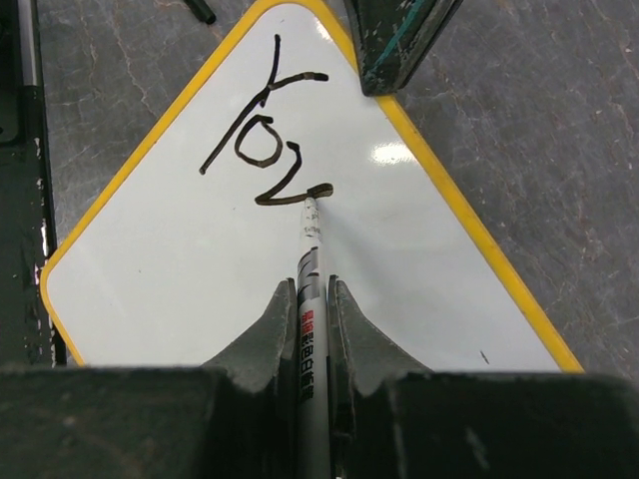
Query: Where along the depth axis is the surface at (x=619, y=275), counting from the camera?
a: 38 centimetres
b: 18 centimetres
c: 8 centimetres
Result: a
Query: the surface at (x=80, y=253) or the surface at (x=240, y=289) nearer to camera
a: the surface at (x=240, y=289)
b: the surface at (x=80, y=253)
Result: a
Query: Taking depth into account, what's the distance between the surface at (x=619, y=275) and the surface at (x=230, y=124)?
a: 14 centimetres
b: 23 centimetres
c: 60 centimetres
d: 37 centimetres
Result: d
